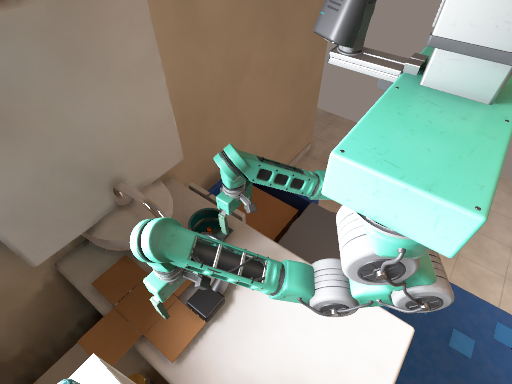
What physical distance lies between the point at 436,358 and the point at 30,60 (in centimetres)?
222.7

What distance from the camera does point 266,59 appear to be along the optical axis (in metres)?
1.756

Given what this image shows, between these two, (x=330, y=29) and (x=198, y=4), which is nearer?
(x=330, y=29)

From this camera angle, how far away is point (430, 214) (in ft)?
1.129

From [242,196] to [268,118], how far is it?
134.4 cm

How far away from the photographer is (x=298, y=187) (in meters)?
0.866

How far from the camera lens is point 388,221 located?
389mm

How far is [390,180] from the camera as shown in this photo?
350mm

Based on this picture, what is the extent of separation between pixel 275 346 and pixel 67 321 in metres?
1.030

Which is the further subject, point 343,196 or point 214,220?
point 214,220

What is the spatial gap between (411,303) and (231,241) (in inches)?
31.91

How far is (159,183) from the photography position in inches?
50.97

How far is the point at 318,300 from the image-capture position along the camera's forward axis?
23.85 inches

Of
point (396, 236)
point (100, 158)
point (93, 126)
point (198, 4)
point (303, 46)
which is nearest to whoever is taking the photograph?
point (396, 236)

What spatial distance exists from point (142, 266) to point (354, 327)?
816mm

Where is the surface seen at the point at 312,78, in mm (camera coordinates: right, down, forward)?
(443, -890, 2372)

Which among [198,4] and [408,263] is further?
[198,4]

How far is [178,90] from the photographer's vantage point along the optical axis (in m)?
1.324

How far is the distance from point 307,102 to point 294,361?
202.4 centimetres

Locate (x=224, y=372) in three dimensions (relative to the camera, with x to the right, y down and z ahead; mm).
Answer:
(-98, 562, 942)

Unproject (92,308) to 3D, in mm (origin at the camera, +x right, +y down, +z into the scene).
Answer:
(-812, 579, 1502)

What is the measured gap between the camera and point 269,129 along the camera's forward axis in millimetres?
2171

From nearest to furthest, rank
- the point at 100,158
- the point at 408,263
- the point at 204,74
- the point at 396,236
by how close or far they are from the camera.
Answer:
1. the point at 396,236
2. the point at 408,263
3. the point at 100,158
4. the point at 204,74
